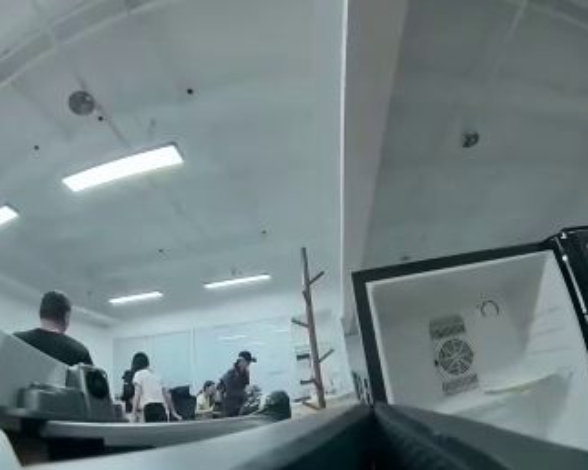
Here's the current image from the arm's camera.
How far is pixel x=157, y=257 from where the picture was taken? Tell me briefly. Depth: 4.78 m.
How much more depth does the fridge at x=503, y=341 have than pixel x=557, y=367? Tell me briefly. Close to 0.15 m.
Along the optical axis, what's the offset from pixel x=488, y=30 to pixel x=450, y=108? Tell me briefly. Around 0.75 m deeper.
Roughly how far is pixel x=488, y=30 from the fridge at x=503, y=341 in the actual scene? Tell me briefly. 2.56 m or so.
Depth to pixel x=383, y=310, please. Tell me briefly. It's about 0.51 m away.
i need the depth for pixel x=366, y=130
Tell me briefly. Close to 1.29 m.
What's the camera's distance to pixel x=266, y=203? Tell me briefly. About 3.81 m.
